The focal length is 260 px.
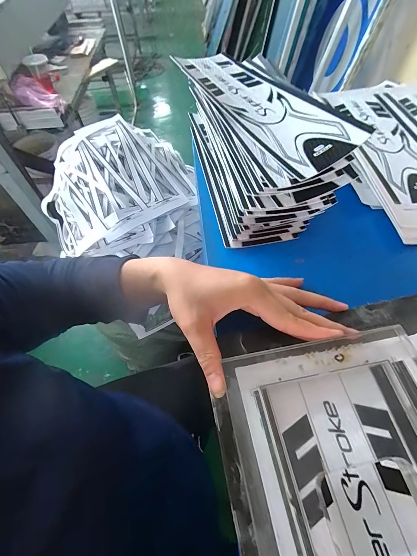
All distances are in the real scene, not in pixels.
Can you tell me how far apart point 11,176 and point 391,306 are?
3.253 ft

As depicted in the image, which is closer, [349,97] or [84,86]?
[349,97]

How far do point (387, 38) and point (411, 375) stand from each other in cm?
178.9

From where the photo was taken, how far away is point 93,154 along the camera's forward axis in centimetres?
70.0

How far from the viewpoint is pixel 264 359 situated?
219 mm

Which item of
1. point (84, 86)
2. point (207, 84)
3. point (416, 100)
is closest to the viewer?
point (207, 84)

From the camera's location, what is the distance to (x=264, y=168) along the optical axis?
0.283 meters

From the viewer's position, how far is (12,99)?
50.04 inches

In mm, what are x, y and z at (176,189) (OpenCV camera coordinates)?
(-87, -246, 727)

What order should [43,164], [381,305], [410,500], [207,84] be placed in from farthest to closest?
[43,164] > [207,84] > [381,305] > [410,500]

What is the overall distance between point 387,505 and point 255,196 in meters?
0.268

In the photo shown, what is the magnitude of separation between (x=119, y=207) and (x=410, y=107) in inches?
23.76

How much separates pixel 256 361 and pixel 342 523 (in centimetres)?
11.2

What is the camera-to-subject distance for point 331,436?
19.1cm

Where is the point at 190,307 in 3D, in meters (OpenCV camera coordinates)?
(-0.015, 0.025, 0.223)

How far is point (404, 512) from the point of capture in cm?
17.2

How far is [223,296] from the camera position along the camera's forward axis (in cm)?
22.0

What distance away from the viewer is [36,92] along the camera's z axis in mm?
1257

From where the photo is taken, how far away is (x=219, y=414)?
8.23 inches

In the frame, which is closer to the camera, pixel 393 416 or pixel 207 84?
pixel 393 416

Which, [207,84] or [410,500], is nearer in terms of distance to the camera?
[410,500]

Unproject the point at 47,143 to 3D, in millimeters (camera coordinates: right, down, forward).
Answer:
(-1138, -951, 1862)

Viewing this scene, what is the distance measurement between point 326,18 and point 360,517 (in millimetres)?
2204
